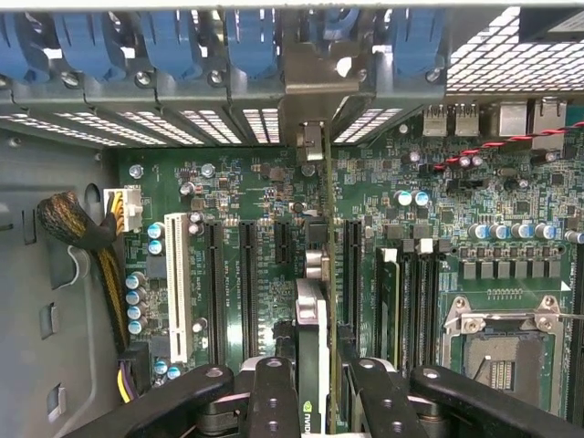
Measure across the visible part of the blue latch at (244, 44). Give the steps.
True span ~ 1.2 cm
Edges: (228, 46), (275, 42)
Span in the image = sqrt((275 - 228)**2 + (46 - 42)**2) = 47 px
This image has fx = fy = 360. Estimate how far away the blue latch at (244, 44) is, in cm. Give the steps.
Depth = focal length * true span / span in the image = 360 * 1.2 / 47 = 9.2 cm
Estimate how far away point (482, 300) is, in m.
0.219
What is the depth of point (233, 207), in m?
0.212
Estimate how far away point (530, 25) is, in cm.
8.1
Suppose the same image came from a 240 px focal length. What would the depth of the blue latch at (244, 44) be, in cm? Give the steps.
Depth = focal length * true span / span in the image = 240 * 1.2 / 47 = 6.1 cm
